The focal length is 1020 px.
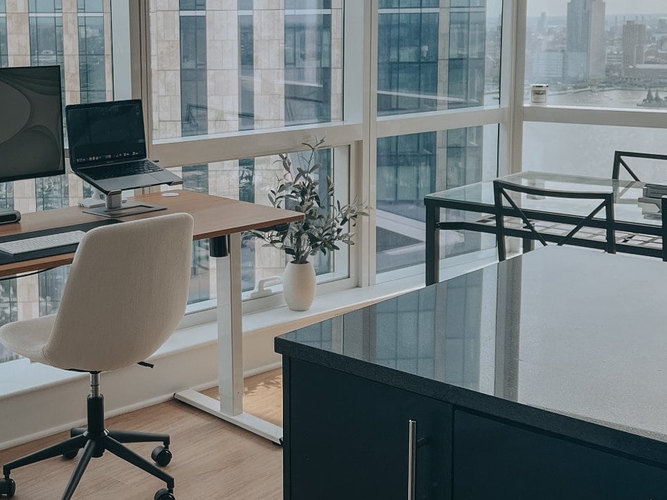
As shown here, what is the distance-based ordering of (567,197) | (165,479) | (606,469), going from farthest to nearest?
(567,197)
(165,479)
(606,469)

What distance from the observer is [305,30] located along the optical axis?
15.1 ft

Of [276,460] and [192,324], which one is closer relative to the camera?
[276,460]

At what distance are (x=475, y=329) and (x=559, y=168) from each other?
399cm

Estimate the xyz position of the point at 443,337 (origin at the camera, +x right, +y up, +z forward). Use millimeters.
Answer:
(166, -132, 1615)

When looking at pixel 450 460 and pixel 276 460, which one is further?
pixel 276 460

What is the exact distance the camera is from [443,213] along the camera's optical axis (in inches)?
208

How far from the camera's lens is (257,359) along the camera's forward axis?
4.25 meters

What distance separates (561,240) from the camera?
3.95 metres

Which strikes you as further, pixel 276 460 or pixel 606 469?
pixel 276 460

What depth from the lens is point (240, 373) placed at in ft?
12.2

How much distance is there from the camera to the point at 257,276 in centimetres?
457

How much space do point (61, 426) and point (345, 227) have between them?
1.81 meters

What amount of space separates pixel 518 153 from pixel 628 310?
154 inches

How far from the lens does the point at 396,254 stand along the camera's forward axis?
5.18m

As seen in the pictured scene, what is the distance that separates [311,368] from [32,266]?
1.38 metres

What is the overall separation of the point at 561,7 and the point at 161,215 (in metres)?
3.00

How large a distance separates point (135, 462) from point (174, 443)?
419mm

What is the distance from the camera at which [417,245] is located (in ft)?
17.3

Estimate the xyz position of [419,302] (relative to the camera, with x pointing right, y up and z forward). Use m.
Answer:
(0.15, -0.09, 1.79)

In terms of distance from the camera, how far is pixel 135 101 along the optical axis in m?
3.51

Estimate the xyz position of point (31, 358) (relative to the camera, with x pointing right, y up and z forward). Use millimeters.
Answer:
(-867, -313, 2899)

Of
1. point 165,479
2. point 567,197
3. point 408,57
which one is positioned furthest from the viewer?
point 408,57
